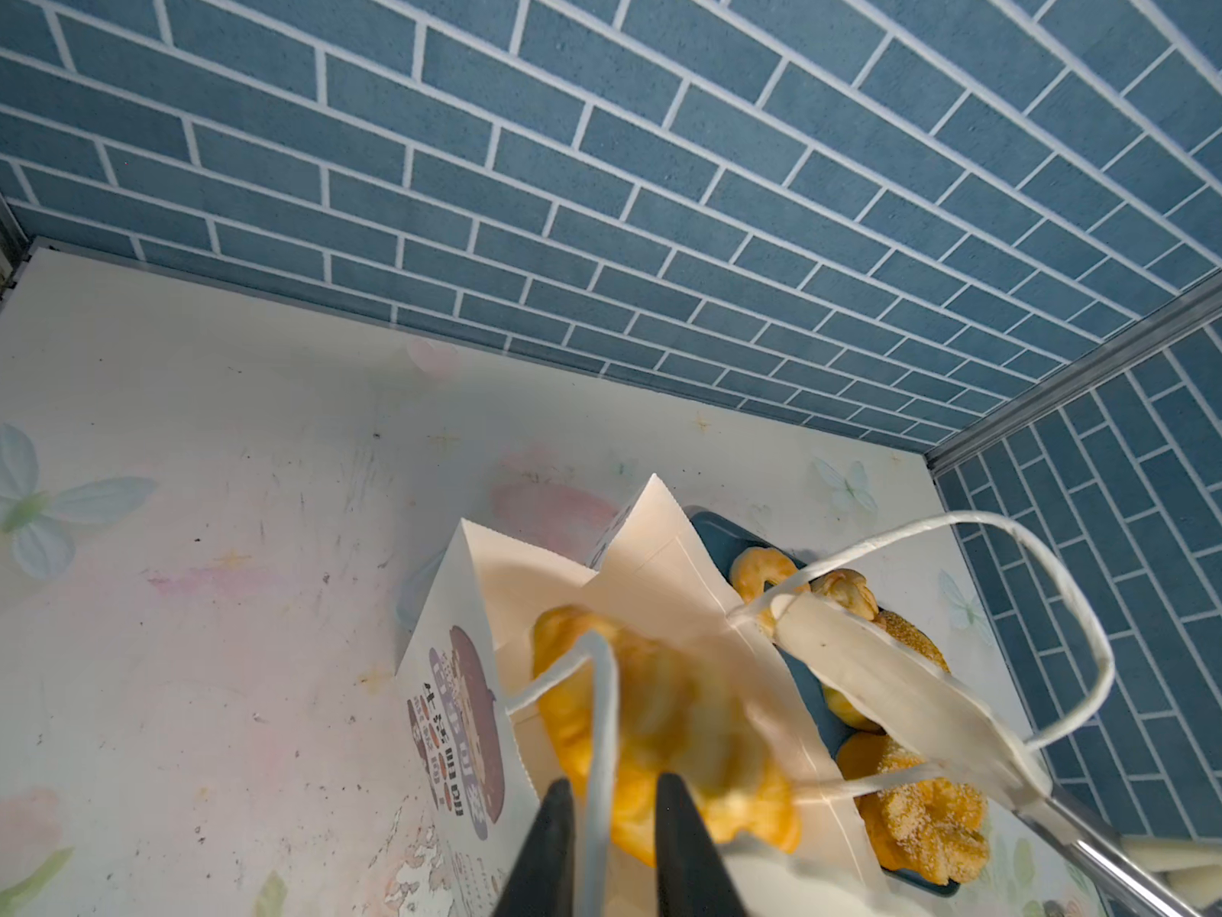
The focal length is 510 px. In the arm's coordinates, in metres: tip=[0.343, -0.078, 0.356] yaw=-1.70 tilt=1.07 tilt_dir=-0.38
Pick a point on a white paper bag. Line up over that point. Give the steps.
White paper bag: pixel (451, 714)
Going straight down, the gripper lands at: (608, 800)
Gap right in the picture: about -0.008 m
Gap up in the picture: about 0.037 m
Picture right, in the arm's axes = (cos(yaw), sin(yaw)) = (cos(-1.70), sin(-1.70)) = (-0.129, -0.992)
Picture up, in the arm's axes = (-sin(yaw), cos(yaw)) = (0.992, -0.129)
Move = gap right * picture right + gap up * picture up = -0.008 * (-0.129, -0.992) + 0.037 * (0.992, -0.129) = (0.038, 0.003) m
Goal = tip + move = (0.343, -0.078) + (0.038, 0.003) = (0.381, -0.075) m
Distance to move = sqrt(0.038^2 + 0.003^2) = 0.038 m
Lined up already (within 0.02 m)? 0.038 >= 0.02, so no
